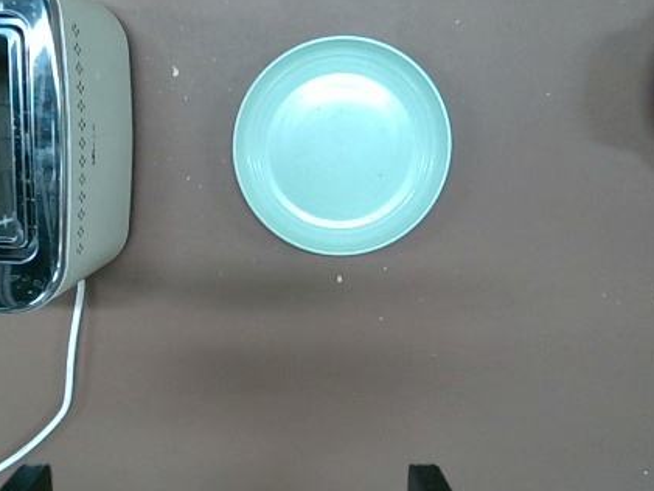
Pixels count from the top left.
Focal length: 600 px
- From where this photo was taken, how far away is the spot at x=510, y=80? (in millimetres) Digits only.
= 574
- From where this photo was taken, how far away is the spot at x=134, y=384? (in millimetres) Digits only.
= 613
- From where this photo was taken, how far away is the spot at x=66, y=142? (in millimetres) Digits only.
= 398
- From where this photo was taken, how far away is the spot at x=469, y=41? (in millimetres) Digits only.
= 566
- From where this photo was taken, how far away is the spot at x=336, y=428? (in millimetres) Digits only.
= 630
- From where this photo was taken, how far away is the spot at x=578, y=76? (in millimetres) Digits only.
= 577
